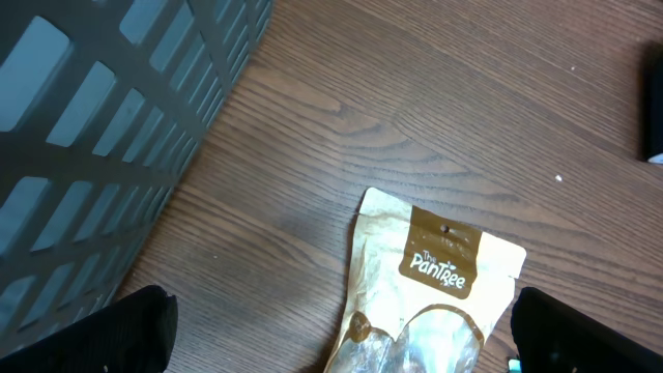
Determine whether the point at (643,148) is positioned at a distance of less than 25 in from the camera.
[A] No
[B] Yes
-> [B] Yes
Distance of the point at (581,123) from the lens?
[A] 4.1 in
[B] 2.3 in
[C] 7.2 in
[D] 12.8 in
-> [D] 12.8 in
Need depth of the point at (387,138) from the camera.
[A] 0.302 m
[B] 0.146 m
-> [A] 0.302 m
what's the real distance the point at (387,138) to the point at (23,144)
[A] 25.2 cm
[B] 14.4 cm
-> [A] 25.2 cm
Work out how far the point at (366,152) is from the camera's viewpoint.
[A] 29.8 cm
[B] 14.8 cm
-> [A] 29.8 cm
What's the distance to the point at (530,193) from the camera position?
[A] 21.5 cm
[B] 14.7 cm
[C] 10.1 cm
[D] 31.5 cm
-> [D] 31.5 cm
